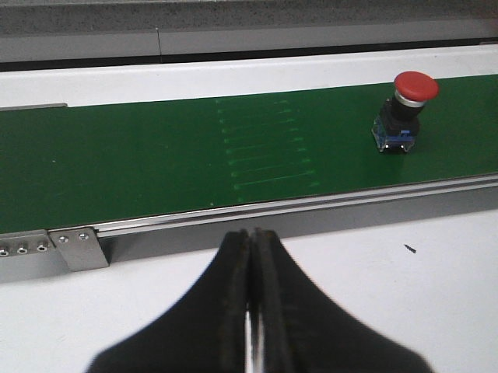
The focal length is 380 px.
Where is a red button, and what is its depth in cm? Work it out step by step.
Pixel: (415, 85)
Edge pixels: (395, 86), (438, 86)
Size in pixels = 438 - 395 = 43 px
Real size ≈ 3.5 cm
Depth = focal length · real size / size in pixels = 380 · 3.5 / 43 = 30.9 cm
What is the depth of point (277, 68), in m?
0.579
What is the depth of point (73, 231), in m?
0.310
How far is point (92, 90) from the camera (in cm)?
51.9
